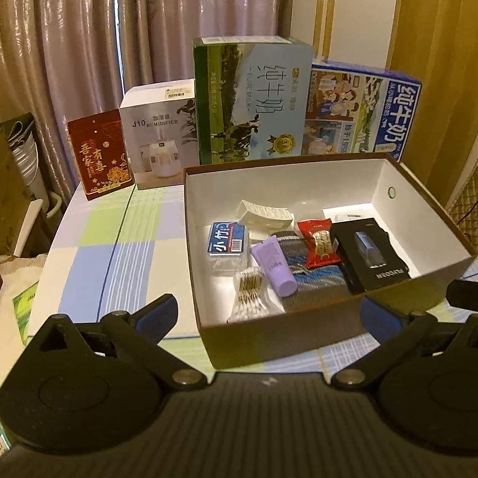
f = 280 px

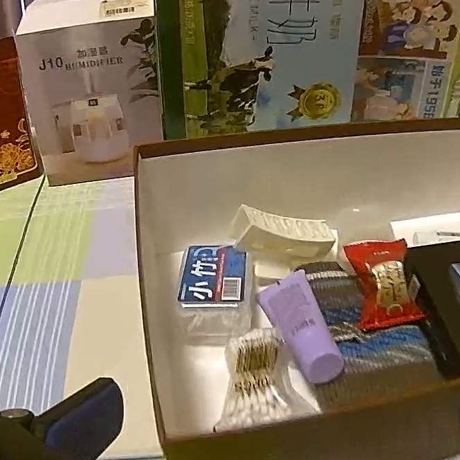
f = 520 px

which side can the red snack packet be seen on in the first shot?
Right

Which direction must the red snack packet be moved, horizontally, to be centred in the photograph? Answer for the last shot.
Left

